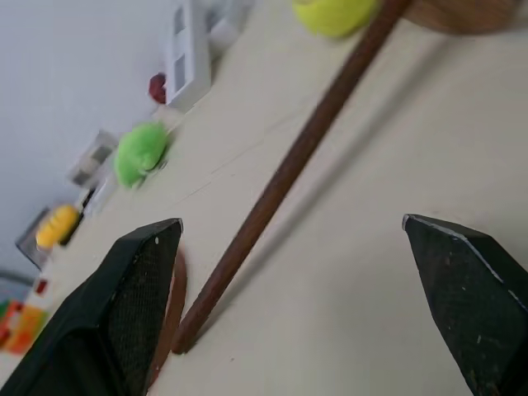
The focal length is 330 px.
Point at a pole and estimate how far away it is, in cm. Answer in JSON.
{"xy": [289, 170], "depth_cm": 16.4}
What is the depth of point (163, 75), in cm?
62.7
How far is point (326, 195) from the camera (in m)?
0.181
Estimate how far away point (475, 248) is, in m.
0.069
